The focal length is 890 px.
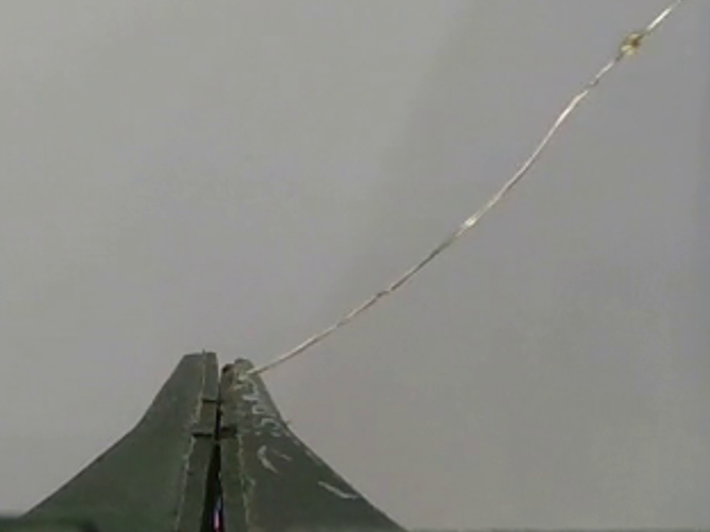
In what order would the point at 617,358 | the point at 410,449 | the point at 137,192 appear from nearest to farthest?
the point at 137,192 → the point at 410,449 → the point at 617,358

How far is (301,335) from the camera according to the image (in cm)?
73.3

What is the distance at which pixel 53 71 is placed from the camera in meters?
0.618

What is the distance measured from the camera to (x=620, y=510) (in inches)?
35.44

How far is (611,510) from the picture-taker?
0.895m

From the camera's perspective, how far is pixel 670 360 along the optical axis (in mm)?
886

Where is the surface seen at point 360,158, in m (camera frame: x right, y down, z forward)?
(0.002, -0.087, 0.725)

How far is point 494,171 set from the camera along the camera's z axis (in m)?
0.774

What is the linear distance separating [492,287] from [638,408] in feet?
0.679

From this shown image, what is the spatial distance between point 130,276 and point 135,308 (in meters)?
0.026

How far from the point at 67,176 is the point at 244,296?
0.557 feet

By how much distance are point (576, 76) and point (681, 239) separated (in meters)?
0.192

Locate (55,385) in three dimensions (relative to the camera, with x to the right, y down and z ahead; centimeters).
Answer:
(-23.1, 9.2, 66.1)

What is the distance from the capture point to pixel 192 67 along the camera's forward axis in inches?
25.89

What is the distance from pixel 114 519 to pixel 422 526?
77.2 cm

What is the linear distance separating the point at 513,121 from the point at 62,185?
37.8 centimetres

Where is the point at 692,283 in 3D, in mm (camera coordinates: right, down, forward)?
(311, 16, 877)

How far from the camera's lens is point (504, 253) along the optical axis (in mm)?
793

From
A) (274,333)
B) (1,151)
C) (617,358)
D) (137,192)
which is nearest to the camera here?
(1,151)

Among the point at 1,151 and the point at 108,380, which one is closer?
the point at 1,151

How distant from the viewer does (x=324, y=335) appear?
2.422 ft

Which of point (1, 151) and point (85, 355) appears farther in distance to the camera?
point (85, 355)

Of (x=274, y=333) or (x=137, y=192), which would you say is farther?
(x=274, y=333)
